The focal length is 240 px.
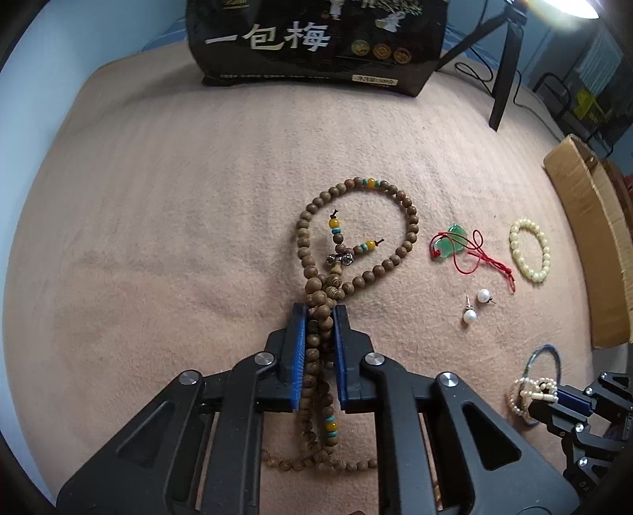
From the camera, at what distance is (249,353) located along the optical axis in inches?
4.42

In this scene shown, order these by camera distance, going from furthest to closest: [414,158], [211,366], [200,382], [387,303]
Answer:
[414,158], [387,303], [211,366], [200,382]

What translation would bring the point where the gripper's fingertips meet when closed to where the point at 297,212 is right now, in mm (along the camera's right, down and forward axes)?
(-12, -57, 13)

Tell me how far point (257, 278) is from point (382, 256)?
0.235 ft

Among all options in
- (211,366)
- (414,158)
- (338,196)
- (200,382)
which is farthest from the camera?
(414,158)

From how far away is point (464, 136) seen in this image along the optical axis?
19.4 centimetres

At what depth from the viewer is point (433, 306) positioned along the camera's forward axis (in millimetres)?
129

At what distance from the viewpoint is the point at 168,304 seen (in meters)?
0.12

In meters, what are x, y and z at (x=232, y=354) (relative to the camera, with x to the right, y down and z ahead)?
(-0.044, 0.053, 0.111)

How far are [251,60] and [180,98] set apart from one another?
0.261 feet

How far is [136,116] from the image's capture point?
169mm

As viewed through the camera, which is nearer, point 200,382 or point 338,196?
point 200,382

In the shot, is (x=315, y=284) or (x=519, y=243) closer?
(x=315, y=284)

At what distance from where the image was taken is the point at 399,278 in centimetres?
13.4

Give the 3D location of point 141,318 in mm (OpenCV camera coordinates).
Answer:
(-102, 40, 110)

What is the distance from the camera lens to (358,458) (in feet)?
0.31

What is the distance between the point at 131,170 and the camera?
14.5 cm

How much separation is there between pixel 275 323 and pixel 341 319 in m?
0.04

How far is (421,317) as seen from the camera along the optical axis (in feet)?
0.41

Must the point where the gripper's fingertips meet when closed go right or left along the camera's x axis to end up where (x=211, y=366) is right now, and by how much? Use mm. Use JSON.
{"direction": "left", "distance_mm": 55}

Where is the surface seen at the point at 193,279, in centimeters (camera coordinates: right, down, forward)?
(-6.9, 1.6, 12.3)

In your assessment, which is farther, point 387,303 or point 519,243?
point 519,243

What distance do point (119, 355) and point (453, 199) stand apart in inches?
9.84

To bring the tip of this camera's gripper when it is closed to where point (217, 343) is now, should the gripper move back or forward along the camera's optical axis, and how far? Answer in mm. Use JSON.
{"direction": "back", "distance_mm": 18}

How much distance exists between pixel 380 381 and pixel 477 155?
22.2cm

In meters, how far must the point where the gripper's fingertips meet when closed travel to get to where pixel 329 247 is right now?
0.04

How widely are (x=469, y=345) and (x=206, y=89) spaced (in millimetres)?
307
